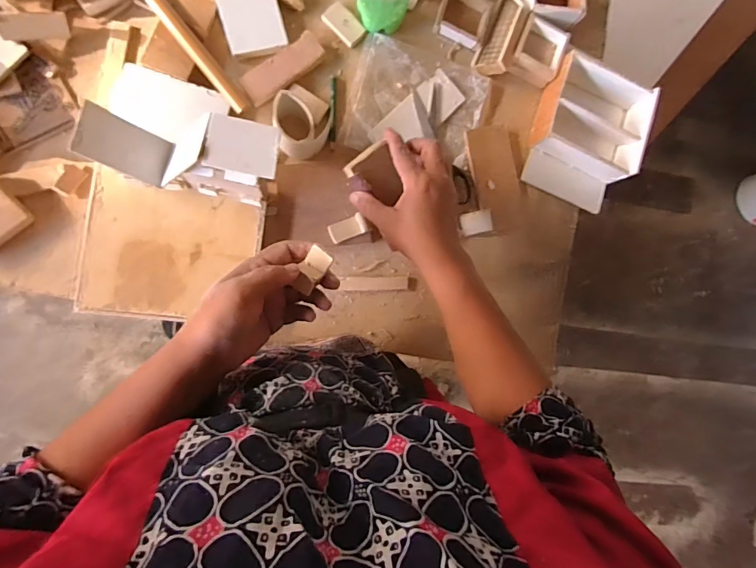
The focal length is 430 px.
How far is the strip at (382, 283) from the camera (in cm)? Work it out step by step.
Opposite edges: (340, 284), (416, 283)
Physical size across the line of sight ≈ 9.1 cm
Apparent size = sqrt((416 - 340)^2 + (284 - 283)^2) = 76 px
Depth = focal length * physical size / apparent size = 430 * 9.1 / 76 = 51.5 cm
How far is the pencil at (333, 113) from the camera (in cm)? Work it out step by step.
Opposite edges: (334, 75), (331, 143)
Physical size across the line of sight ≈ 8.2 cm
Apparent size = sqrt((334 - 331)^2 + (143 - 75)^2) = 68 px
Depth = focal length * physical size / apparent size = 430 * 8.2 / 68 = 51.9 cm
